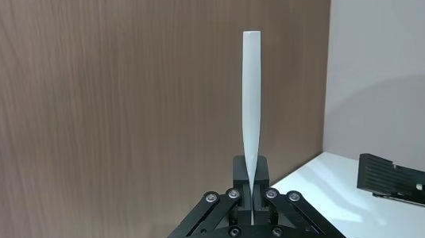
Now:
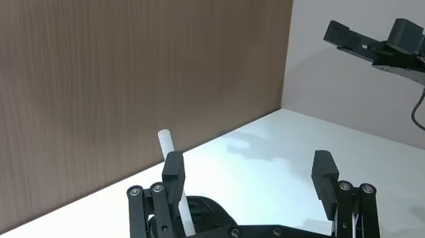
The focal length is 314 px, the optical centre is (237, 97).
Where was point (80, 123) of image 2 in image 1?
[110, 202]
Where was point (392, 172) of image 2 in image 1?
out of view
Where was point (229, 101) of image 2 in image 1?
[268, 153]
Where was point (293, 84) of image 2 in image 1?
[335, 125]
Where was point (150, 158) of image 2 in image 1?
hidden
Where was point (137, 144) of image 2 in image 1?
[172, 215]
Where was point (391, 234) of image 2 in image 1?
out of view
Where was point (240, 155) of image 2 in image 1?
hidden
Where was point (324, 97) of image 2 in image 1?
[372, 139]
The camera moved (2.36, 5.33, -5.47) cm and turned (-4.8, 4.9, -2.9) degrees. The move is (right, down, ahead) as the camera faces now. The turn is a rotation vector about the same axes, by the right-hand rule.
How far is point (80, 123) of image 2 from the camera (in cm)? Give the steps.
In image 1: (110, 202)
Lens distortion: small
Without the rotation = (110, 202) rotated by (4.8, -4.9, 2.9) degrees = (76, 170)
Shift in y = 170 - 123 = 47 px
Pixels from centre = 170 - 97 = 73 px
Depth = (focal length · move down - pixels from centre · move ahead) / shift = (314 · 5.33 - 73 · (-5.47)) / 47 = (1673.62 - (-399.31)) / 47 = 2072.93 / 47 = 44.1 cm
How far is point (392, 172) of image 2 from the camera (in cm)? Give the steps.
In image 1: out of view, so can't triangulate
Depth ≈ 61.6 cm
